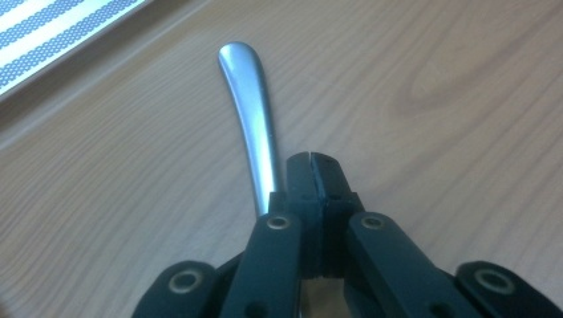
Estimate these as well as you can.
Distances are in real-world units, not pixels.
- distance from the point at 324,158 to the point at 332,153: 3 cm
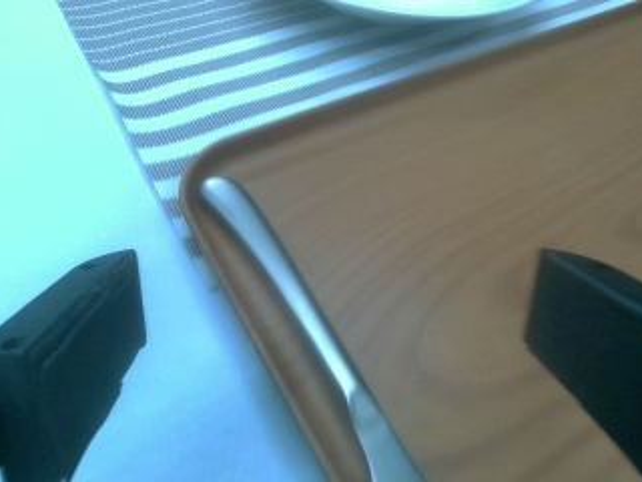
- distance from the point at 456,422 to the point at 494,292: 5 cm
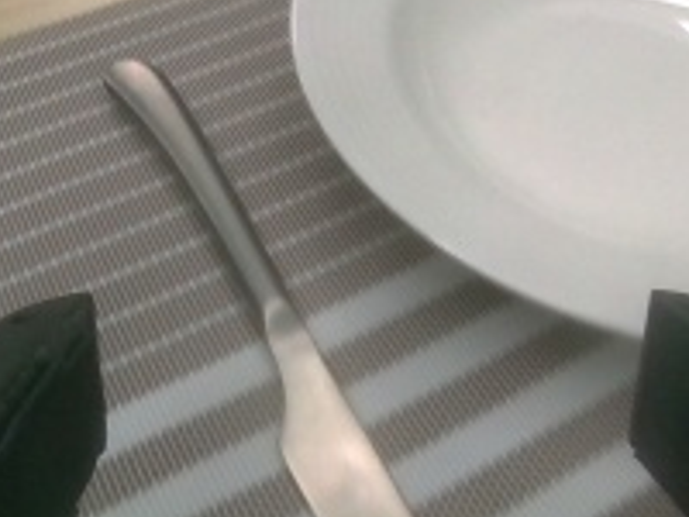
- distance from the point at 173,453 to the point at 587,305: 10 cm
